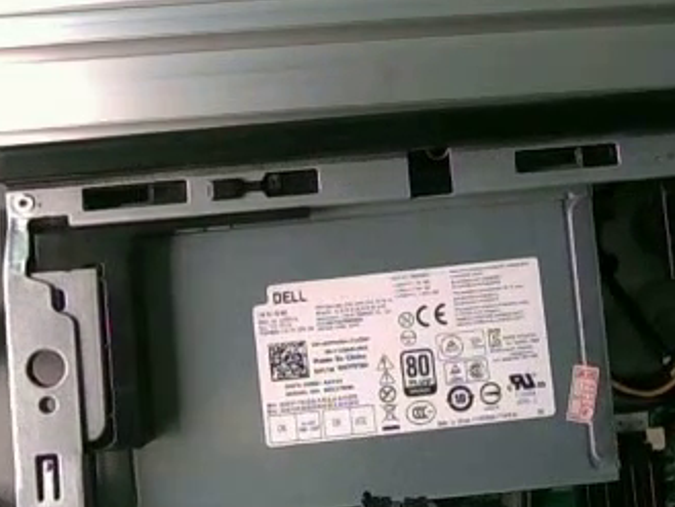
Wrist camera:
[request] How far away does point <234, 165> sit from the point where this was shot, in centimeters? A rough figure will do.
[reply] 21 cm or so.
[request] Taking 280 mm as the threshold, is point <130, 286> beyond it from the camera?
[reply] no
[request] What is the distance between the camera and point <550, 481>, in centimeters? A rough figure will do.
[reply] It's 22 cm away.
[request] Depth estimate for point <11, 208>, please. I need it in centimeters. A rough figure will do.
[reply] I'd say 21 cm.
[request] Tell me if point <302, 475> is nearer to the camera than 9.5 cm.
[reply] no
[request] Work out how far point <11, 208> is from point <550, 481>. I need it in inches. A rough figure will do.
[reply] Straight line: 6 in.
